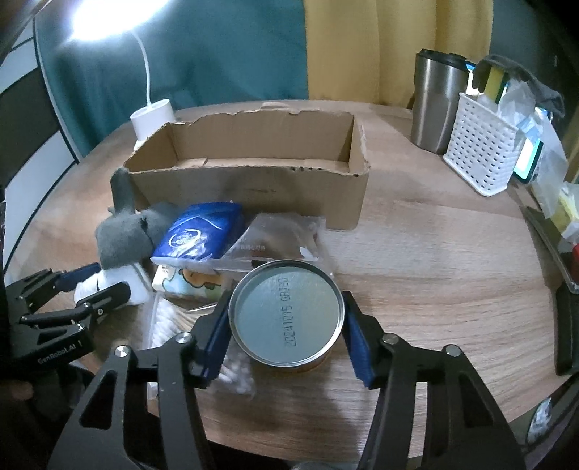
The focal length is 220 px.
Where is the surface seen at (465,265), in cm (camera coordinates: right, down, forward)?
(16.9, 2.8, 16.1)

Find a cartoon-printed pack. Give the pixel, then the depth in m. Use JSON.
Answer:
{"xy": [188, 282], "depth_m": 0.151}

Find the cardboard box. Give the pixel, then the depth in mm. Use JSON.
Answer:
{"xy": [253, 192], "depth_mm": 173}

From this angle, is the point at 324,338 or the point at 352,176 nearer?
the point at 324,338

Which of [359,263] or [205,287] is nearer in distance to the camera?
[205,287]

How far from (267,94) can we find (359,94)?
8.50 inches

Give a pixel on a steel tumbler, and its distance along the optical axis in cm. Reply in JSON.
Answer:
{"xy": [438, 101], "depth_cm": 21.7}

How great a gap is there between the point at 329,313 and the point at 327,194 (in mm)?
93

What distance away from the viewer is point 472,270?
15.7 centimetres

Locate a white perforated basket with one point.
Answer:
(481, 159)

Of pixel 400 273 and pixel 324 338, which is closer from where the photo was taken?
pixel 324 338

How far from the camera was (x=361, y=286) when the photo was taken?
0.537 feet

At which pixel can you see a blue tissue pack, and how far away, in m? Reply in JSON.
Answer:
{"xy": [195, 235], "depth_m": 0.154}

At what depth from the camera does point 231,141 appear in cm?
26.3

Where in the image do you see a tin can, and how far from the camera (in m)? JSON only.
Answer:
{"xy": [286, 318], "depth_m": 0.100}

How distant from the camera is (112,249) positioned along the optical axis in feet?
0.453

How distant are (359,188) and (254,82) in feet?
1.448

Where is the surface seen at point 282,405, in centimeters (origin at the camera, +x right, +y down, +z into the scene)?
(-0.4, 11.1, 11.4)

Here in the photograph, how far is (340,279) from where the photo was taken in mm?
169

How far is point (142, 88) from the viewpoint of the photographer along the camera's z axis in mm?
416

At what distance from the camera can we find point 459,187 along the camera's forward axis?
228 mm

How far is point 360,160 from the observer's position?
16.8cm

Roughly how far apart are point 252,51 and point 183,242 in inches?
17.90
